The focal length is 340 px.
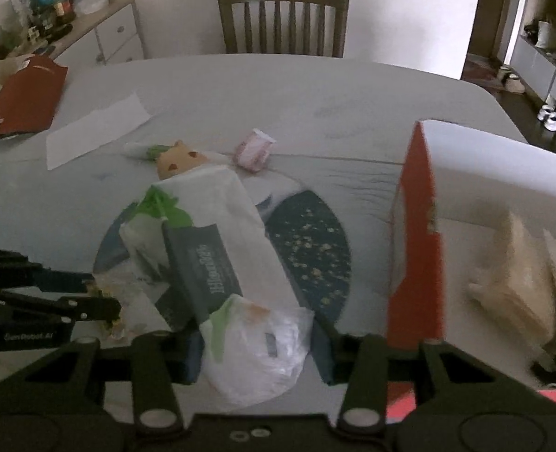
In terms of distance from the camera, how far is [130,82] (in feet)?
1.771

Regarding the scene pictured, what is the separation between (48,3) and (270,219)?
121.7 centimetres

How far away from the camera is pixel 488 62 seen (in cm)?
235.7

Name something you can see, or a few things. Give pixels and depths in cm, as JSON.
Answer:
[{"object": "open red box", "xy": [417, 246], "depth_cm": 22.2}]

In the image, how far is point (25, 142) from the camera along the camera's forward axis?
1.489 feet

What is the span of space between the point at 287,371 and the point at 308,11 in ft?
3.983

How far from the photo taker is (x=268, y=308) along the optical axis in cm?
12.6

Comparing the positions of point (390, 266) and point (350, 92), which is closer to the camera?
point (390, 266)

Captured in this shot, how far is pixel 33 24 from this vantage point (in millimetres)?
786

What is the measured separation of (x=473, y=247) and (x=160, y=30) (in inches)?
51.36

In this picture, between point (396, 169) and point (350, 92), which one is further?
point (350, 92)

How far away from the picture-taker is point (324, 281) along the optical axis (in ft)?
0.948

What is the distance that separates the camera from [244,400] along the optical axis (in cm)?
12.0

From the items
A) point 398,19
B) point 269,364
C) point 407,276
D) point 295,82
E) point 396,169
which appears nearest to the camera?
point 269,364

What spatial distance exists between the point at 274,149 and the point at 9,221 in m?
0.350

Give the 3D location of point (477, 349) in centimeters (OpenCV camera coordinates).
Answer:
(16.7, 10.0, 23.8)

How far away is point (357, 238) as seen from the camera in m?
0.318

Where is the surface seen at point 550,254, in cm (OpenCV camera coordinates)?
(24.1, 2.2, 23.4)
